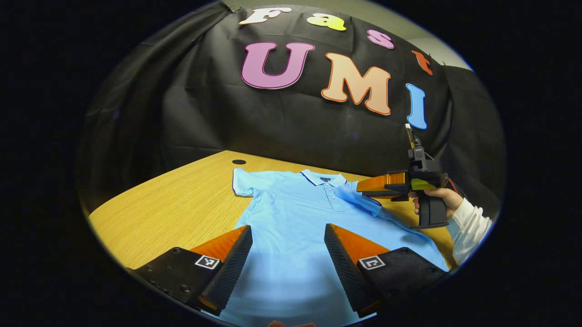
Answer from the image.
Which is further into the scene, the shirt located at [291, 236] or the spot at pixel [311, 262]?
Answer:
the shirt located at [291, 236]
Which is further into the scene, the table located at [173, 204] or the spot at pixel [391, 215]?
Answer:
the spot at pixel [391, 215]
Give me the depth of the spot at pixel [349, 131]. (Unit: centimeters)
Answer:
56.1cm
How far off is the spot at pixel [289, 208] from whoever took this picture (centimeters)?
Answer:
29.9cm
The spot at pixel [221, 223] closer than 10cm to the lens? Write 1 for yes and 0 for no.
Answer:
0
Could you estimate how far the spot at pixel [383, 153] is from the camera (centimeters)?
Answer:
58.0cm
